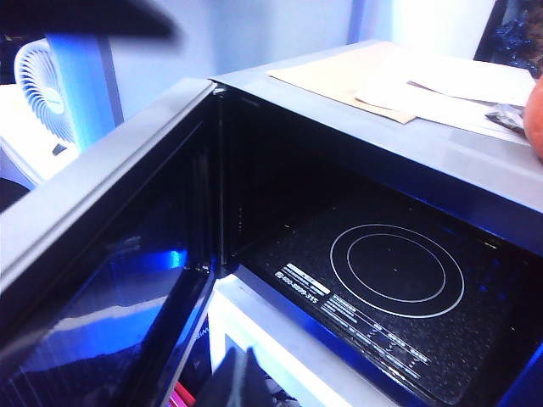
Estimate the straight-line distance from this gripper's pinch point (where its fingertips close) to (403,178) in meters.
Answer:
0.196

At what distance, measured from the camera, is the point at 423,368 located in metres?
0.366

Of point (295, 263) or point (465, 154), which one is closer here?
point (465, 154)

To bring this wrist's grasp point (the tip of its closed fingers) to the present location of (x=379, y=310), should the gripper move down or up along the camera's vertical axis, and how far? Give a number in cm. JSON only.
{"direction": "down", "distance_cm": 8.0}

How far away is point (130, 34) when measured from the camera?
7.36 inches

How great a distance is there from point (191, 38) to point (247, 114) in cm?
27.4

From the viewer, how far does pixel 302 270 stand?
0.462 metres

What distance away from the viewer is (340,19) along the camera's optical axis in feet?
2.558

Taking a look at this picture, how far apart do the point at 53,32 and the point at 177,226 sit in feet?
0.791

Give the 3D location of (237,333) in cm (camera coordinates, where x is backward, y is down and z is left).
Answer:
(-47.3, 16.1, 4.8)

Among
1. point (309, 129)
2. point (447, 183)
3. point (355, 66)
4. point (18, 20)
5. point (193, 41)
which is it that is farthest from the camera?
point (193, 41)

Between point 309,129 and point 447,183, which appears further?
point 309,129

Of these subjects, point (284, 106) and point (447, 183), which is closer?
point (447, 183)

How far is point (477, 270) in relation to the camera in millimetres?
481

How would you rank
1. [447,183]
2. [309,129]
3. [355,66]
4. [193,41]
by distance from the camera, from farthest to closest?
1. [193,41]
2. [355,66]
3. [309,129]
4. [447,183]

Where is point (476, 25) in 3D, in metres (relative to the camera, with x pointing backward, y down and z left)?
(-0.728, -0.333, -0.376)

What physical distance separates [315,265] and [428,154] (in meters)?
0.249

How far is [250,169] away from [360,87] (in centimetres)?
14.3

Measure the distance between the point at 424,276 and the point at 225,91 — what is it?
12.48 inches

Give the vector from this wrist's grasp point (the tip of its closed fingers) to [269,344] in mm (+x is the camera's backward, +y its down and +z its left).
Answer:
(-342, 124, -1)

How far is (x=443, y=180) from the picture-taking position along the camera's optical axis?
9.44 inches

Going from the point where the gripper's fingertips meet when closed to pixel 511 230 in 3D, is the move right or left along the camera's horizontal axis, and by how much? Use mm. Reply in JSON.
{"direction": "right", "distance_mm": 145}

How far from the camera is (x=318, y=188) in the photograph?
57.7 cm

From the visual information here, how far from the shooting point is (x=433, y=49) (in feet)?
2.626

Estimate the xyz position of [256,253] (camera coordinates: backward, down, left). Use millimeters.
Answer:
(-478, 64, 24)

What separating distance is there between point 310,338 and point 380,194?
10.85 inches

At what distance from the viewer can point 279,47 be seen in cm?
68.7
